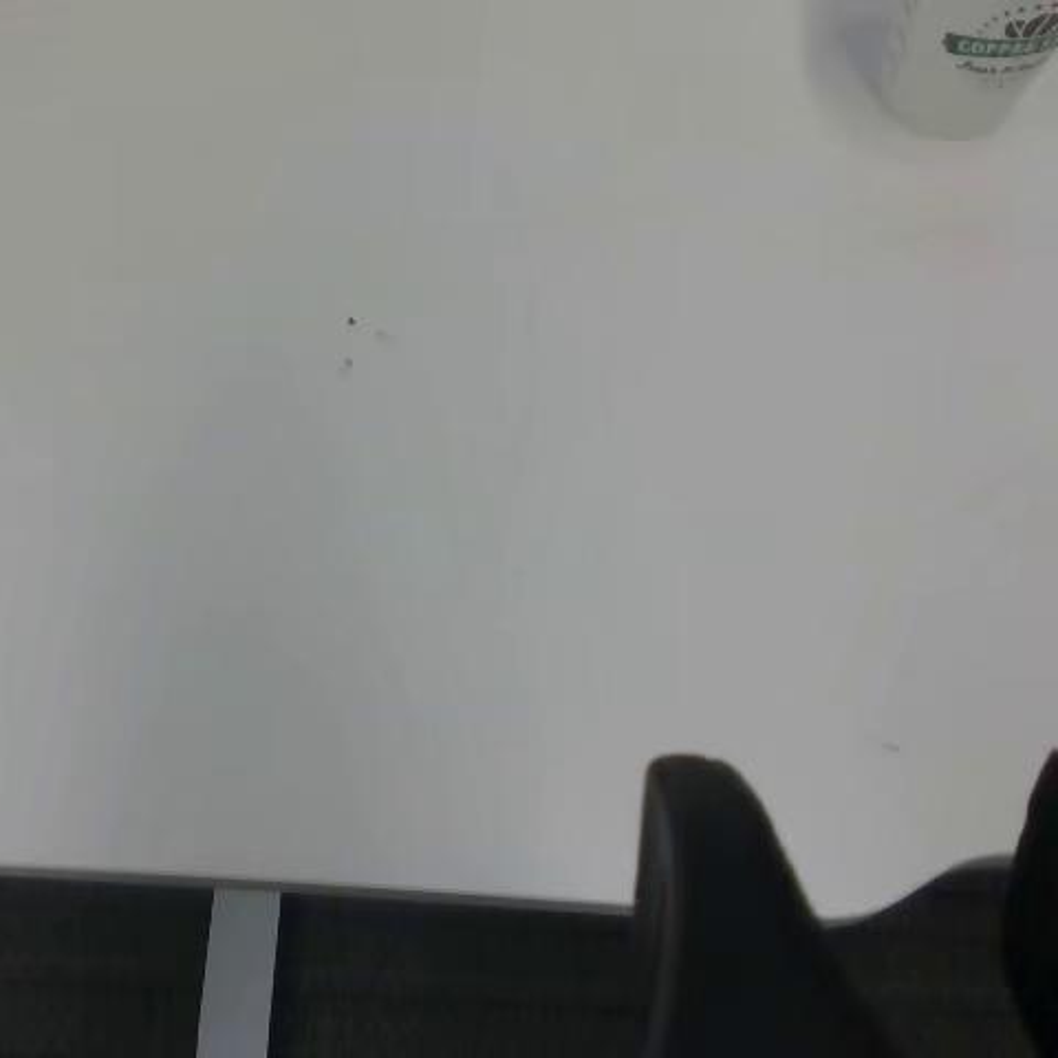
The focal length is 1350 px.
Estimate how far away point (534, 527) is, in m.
0.518
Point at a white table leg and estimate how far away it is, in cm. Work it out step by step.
Pixel: (243, 942)
Opposite edges: (206, 972), (272, 977)
Span in pixels = sqrt((272 - 206)^2 + (977 - 972)^2) = 66 px
Physical span: about 5.7 cm
Distance from the camera = focal length * physical span / span in pixels = 1350 * 5.7 / 66 = 116.6 cm
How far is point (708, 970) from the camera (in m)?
0.089
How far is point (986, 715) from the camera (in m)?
0.482
